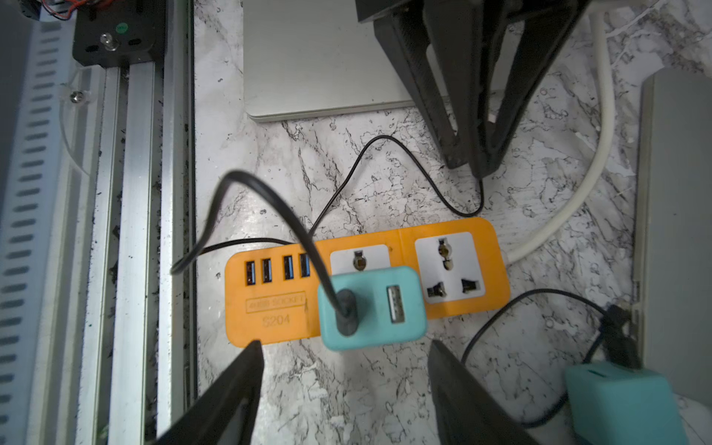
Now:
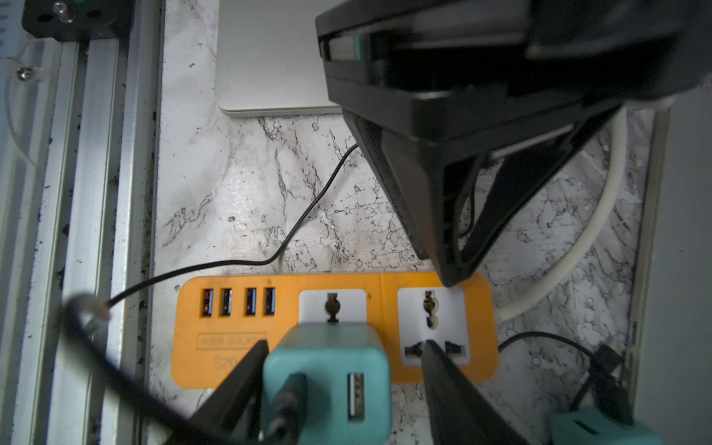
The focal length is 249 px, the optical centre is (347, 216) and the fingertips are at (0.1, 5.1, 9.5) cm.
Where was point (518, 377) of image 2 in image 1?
[534, 338]
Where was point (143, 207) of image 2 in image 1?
[182, 207]
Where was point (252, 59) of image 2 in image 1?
[275, 71]
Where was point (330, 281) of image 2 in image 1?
[355, 241]
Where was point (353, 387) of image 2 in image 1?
[391, 298]
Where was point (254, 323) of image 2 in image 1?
[293, 285]
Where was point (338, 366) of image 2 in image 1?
[378, 282]
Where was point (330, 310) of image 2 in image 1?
[358, 266]
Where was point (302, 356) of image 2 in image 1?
[347, 278]
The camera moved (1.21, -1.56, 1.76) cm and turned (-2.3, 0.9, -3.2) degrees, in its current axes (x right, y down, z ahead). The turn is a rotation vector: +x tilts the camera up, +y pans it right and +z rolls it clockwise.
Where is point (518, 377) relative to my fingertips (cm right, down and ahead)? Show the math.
In image 1: (534, 338)
Lens distortion: small
Without the rotation = (534, 338) rotated by (2.3, -0.9, 3.2) degrees = (518, 334)
Disparity in y = 334 - 377 = -43 px
Pixels from centre = 334 - 216 = 118 px
Depth = (focal length · move down - pixels from centre · move ahead) / disparity = (249 · (-1.56) - 118 · 1.76) / (-43) = (-388.44 - 207.68) / (-43) = -596.12 / (-43) = 13.9 cm
Right of the camera ≈ 9.6 cm
Down from the camera ≈ 8.4 cm
From the fingertips = (right, down, depth) - fingertips = (9.6, 8.4, 13.9) - (0.1, 5.1, 9.5) = (9.5, 3.3, 4.4) cm
Between the fingers? no
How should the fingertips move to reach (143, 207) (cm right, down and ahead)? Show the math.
In image 1: (182, 207)
Lens distortion: small
Without the rotation = (182, 207) rotated by (2.3, -0.9, 3.2) degrees = (177, 187)
Disparity in x = 177 - 143 = 34 px
Pixels from centre = 177 - 347 = -170 px
Depth = (focal length · move right - pixels from centre · move ahead) / disparity = (249 · 1.21 - (-170) · 1.76) / 34 = (301.29 - (-299.2)) / 34 = 600.49 / 34 = 17.7 cm
Right of the camera = (x - centre x) · depth / focal length = (143 - 347) · 17.7 / 249 = -14.5 cm
Down from the camera = (y - centre y) · depth / focal length = (207 - 216) · 17.7 / 249 = -0.6 cm
From the fingertips = (right, down, depth) - fingertips = (-14.5, -0.6, 17.7) - (0.1, 5.1, 9.5) = (-14.6, -5.7, 8.2) cm
Between the fingers? no
